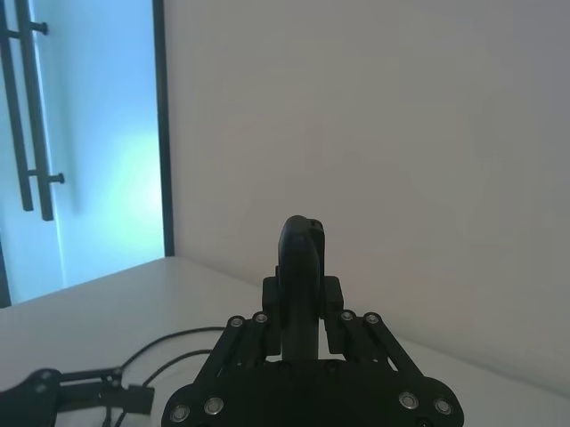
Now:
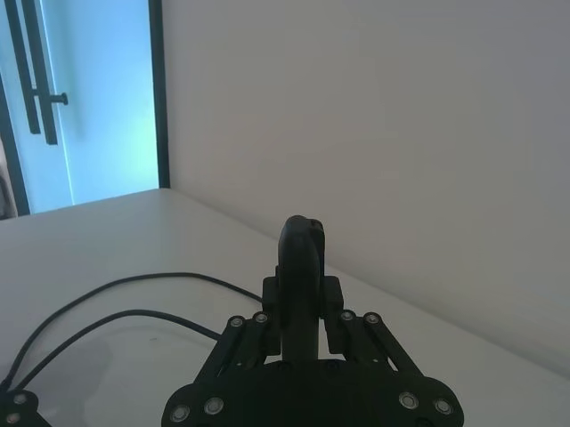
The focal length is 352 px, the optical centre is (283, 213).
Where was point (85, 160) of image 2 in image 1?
[80, 233]
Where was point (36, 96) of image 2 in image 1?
[31, 176]
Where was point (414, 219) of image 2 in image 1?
[392, 270]
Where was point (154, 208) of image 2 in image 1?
[172, 276]
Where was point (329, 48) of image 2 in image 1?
[315, 146]
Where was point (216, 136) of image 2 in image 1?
[222, 211]
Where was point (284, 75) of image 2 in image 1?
[280, 164]
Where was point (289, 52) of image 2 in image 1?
[283, 148]
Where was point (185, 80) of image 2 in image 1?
[192, 166]
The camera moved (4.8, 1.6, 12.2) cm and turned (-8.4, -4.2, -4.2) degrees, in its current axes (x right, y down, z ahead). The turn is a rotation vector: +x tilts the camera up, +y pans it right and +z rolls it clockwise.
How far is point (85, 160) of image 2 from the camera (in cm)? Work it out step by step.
Same point in image 1: (80, 233)
Lens distortion: small
With the camera's turn undone = (80, 233) rotated by (8.4, 4.2, 4.2) degrees = (113, 168)
Disparity in x = 113 - 85 = 28 px
Pixels from centre = 113 - 283 = -170 px
Depth = (focal length * move right - pixels from centre * move ahead) / disparity = (352 * 4.8 - (-170) * 12.2) / 28 = (1689.6 - (-2074)) / 28 = 3763.6 / 28 = 134.4 cm
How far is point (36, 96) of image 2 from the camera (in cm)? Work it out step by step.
Same point in image 1: (31, 176)
Lens distortion: small
With the camera's turn undone = (31, 176) rotated by (8.4, 4.2, 4.2) degrees = (67, 108)
Disparity in x = 67 - 36 = 31 px
Pixels from centre = 67 - 283 = -216 px
Depth = (focal length * move right - pixels from centre * move ahead) / disparity = (352 * 4.8 - (-216) * 12.2) / 31 = (1689.6 - (-2635.2)) / 31 = 4324.8 / 31 = 139.5 cm
